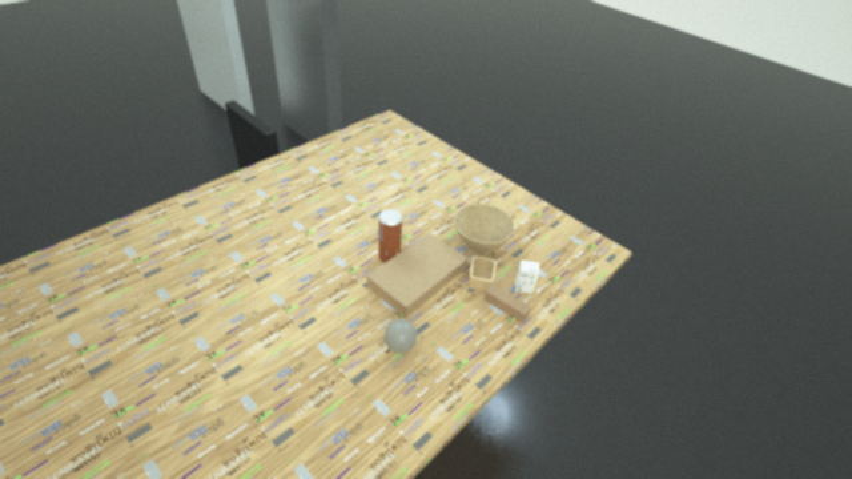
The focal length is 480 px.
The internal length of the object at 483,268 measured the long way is 6.3cm.
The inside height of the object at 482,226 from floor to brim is 7.2cm.
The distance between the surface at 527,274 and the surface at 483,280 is 9.9cm.
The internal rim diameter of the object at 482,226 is 14.2cm.
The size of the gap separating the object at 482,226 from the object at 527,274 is 6.9cm.
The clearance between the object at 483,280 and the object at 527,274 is 5.2cm.
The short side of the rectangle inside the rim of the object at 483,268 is 4.7cm.
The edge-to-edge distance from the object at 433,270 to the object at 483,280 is 1.0cm.
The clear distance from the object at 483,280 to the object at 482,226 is 2.2cm.
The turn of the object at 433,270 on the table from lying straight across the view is 48 deg.
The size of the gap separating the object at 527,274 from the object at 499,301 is 4.5cm.
